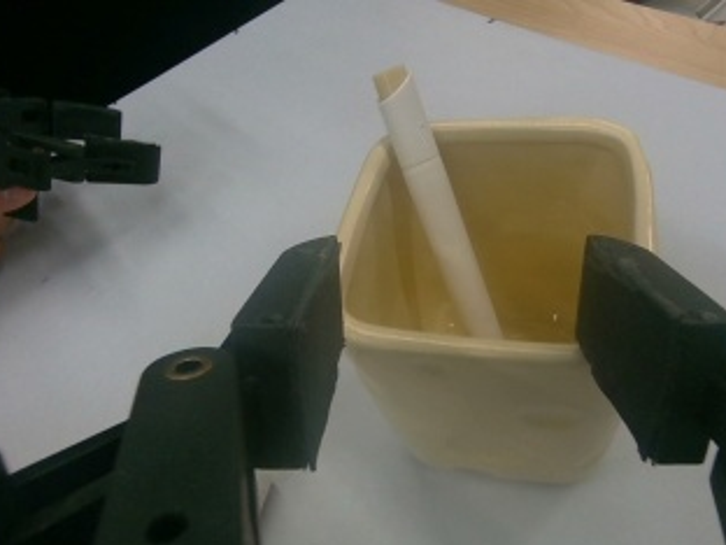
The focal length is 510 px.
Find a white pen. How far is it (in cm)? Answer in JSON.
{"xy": [438, 210], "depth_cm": 15.8}
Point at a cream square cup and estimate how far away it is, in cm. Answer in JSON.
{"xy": [492, 408], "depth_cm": 13.5}
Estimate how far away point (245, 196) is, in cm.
32.5
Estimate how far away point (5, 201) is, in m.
0.266
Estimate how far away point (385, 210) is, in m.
0.160
